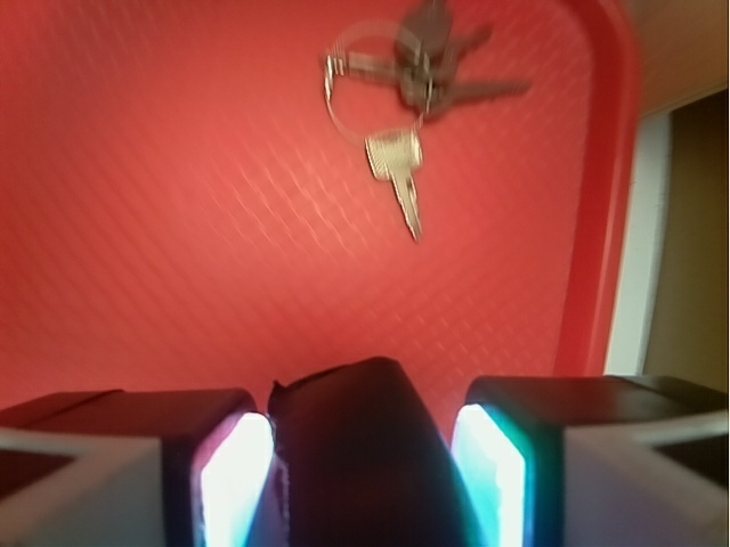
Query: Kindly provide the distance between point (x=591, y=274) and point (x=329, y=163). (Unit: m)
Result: 0.138 m.
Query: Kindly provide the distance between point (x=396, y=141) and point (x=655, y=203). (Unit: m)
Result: 0.154 m.
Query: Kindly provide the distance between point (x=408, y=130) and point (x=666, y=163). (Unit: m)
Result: 0.153 m.
